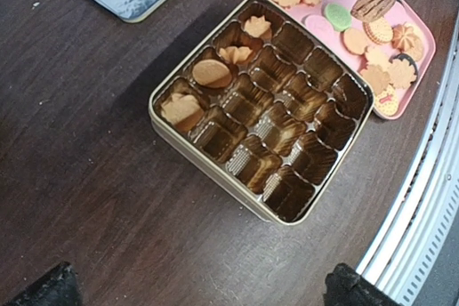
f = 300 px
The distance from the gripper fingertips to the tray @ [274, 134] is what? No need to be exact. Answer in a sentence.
It's 246 mm.
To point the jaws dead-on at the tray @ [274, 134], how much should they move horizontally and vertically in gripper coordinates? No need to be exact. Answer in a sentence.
You'd move 78 mm right and 50 mm down.
